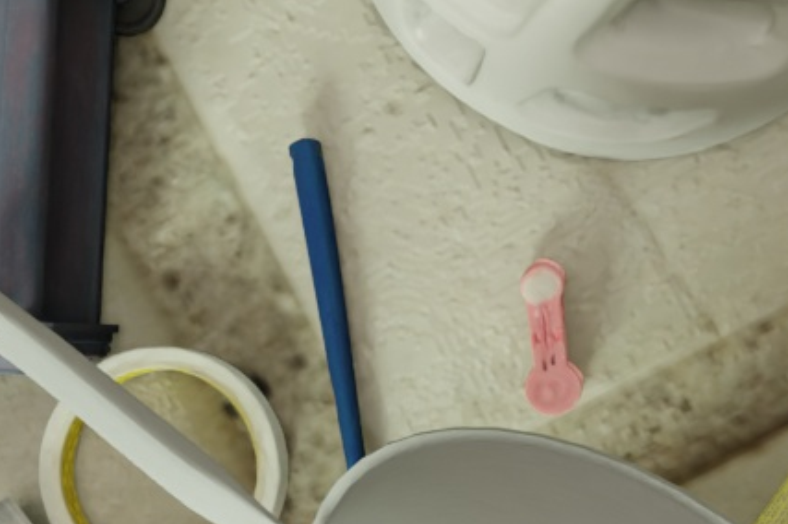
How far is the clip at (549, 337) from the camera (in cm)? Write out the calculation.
Opposite edges: (549, 259), (555, 416)
Actual size ≈ 5.7 cm
Size in the image = √((555 − 549)² + (416 − 259)²) = 157 px
Focal length ≈ 1690 px
Depth = focal length × actual size ÷ size in the image = 1690 × 5.7 ÷ 157 = 61.4 cm
